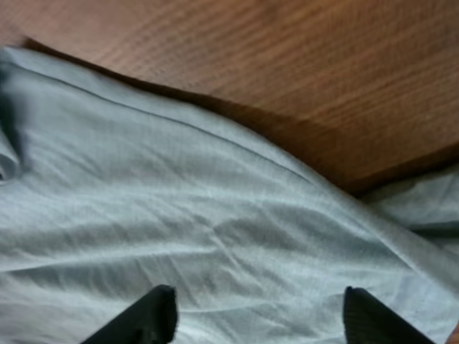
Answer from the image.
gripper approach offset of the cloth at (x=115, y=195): 7.8cm
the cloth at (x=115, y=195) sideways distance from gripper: left by 7.5cm
